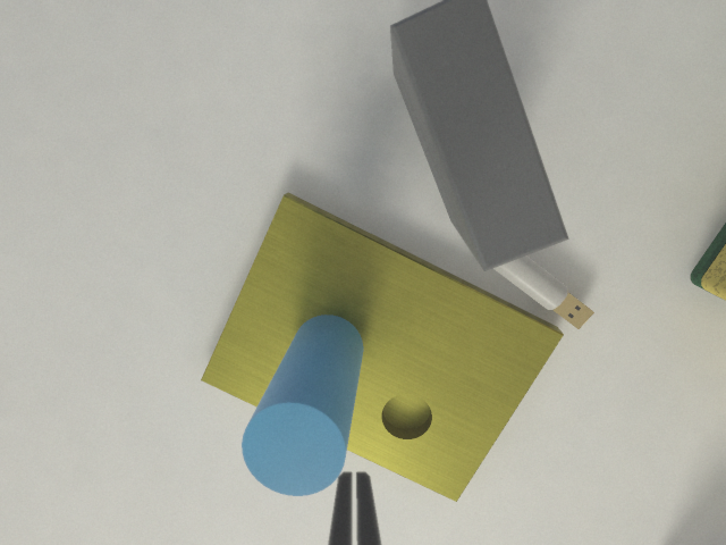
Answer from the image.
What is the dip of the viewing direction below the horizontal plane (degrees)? 75
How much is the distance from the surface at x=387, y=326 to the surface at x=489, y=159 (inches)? 3.7
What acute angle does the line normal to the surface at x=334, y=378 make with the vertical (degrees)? 90
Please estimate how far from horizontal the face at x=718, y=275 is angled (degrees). 90
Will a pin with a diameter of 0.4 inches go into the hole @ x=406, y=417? Yes.
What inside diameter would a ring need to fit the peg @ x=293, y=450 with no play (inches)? 1.0
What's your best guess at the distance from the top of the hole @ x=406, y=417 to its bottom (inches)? 0.3
